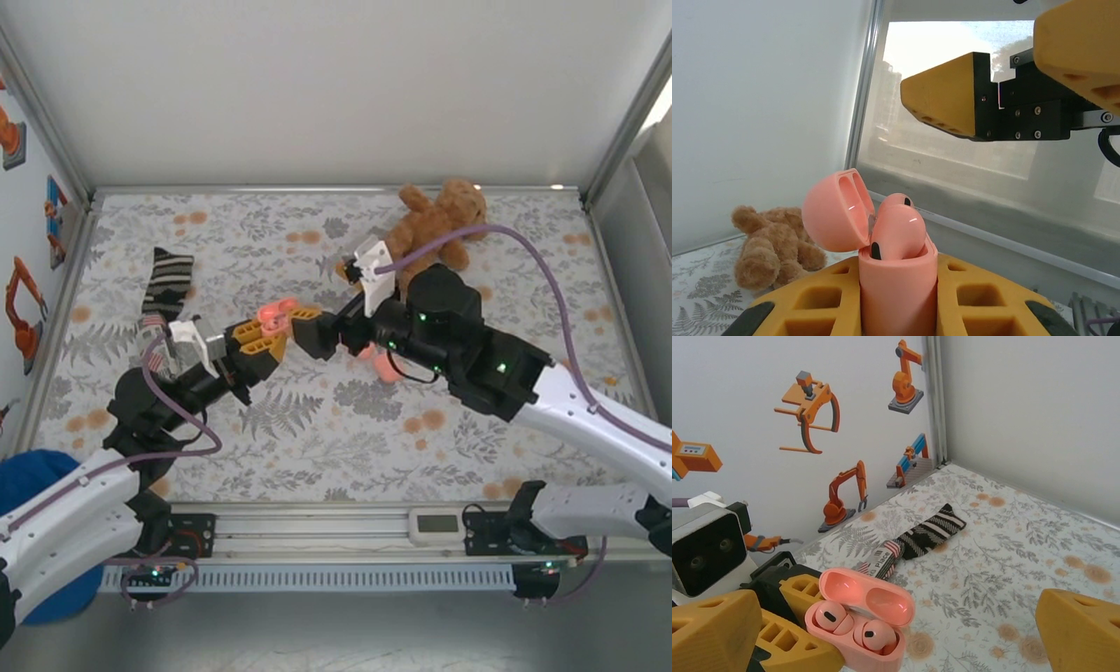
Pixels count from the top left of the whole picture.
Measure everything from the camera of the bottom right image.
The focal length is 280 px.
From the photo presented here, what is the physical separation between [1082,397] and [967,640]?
51.6 centimetres

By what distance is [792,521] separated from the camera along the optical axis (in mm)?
718

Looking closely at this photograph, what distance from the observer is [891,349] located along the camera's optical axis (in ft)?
2.256

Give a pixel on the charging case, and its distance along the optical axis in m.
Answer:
(859,619), 0.159 m

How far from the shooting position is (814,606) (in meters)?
0.161

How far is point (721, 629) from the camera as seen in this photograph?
7.5 centimetres

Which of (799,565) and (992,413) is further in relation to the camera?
(992,413)

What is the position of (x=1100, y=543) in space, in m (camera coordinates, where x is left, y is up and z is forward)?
(-0.402, -0.079, 0.538)

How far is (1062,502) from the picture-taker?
2.192 feet

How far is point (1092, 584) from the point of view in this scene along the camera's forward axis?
476 mm

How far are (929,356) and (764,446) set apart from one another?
1.603ft

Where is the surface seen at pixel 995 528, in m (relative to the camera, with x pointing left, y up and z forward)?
(-0.222, -0.056, 0.622)

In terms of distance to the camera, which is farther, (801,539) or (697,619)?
(801,539)

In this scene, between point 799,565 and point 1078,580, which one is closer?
point 799,565

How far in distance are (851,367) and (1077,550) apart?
62.7 cm

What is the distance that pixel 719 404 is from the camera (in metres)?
0.524

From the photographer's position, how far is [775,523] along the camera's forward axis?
690 mm

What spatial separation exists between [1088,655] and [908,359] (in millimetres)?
782
